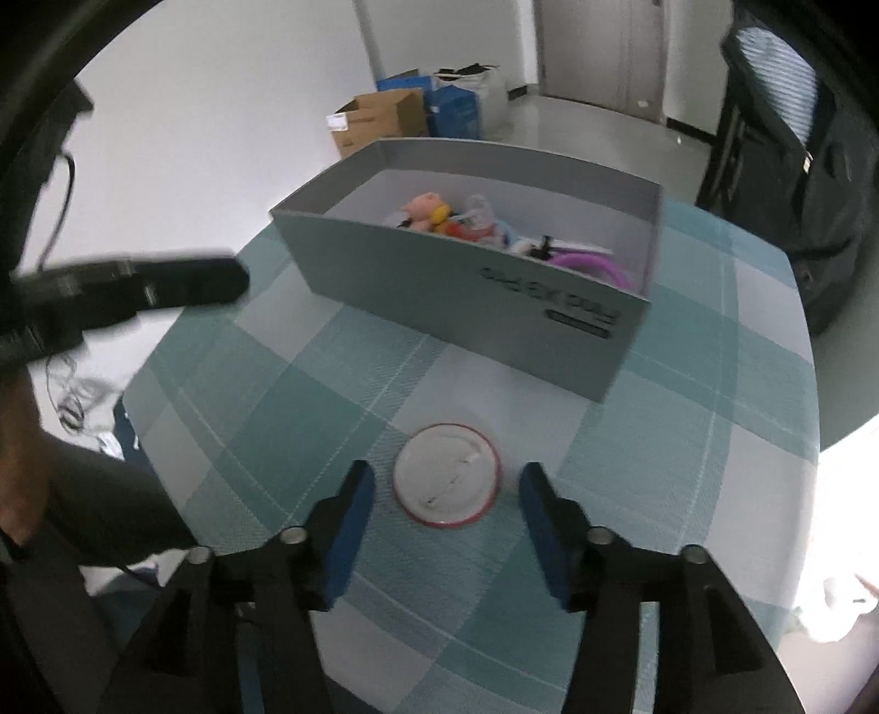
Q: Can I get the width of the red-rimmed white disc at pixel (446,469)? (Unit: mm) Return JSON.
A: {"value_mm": 41}
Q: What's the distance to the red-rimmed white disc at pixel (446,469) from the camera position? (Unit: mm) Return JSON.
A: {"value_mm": 129}
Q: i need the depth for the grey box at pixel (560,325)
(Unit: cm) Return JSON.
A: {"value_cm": 11.3}
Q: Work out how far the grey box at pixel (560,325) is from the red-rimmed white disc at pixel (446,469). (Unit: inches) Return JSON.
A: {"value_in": 2.7}
